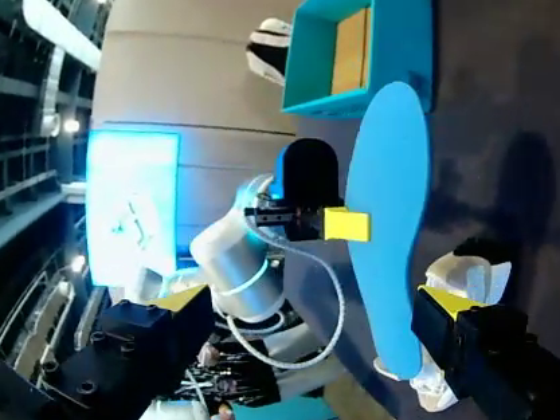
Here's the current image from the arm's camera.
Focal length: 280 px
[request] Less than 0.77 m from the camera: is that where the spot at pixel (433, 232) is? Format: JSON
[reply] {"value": true}
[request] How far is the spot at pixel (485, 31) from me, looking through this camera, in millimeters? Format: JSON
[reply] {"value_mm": 275}
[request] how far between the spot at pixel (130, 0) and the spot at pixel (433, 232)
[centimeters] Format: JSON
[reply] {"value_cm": 223.3}
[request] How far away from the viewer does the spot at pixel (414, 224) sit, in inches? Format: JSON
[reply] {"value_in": 6.6}
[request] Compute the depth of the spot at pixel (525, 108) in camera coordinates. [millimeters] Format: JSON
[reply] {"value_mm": 244}
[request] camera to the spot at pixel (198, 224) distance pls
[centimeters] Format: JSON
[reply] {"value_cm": 209.2}
